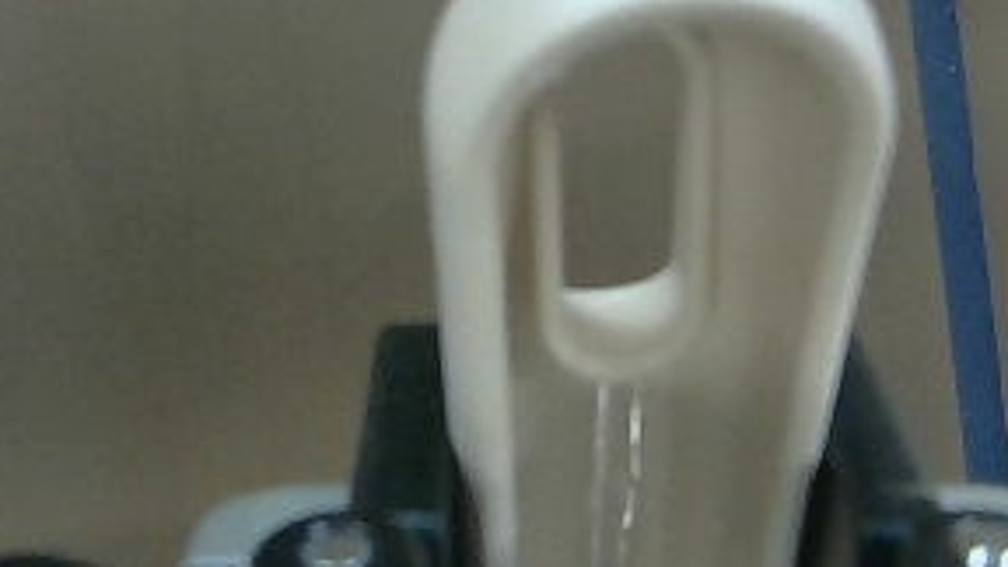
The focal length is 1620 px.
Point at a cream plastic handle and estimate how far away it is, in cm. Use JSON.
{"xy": [638, 421], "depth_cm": 15.3}
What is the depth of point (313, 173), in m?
0.313
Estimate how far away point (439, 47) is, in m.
0.122
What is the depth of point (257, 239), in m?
0.314
